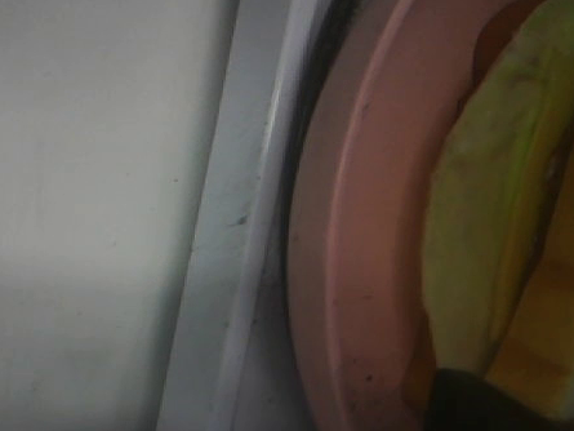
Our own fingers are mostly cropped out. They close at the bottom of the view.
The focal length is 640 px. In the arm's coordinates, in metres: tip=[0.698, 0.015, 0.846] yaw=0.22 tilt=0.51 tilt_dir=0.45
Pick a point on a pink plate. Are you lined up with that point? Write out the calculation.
Pink plate: pixel (397, 83)
Spot straight below the gripper: (44, 280)
Gap right in the picture ≈ 0.096 m
Gap up in the picture ≈ 0.062 m
Picture right, in the arm's axes = (cos(yaw), sin(yaw)) = (cos(0.22), sin(0.22)) = (0.976, 0.218)
Picture up, in the arm's axes = (-sin(yaw), cos(yaw)) = (-0.218, 0.976)
Move = gap right · picture right + gap up · picture up = 0.096 · (0.976, 0.218) + 0.062 · (-0.218, 0.976) = (0.080, 0.081) m
Target = tip + move = (0.698, 0.015) + (0.080, 0.081) = (0.778, 0.096) m
Length of the move = √(0.080² + 0.081²) = 0.114 m
Lined up (within 0.02 m)? 0.114 ≥ 0.02, so no
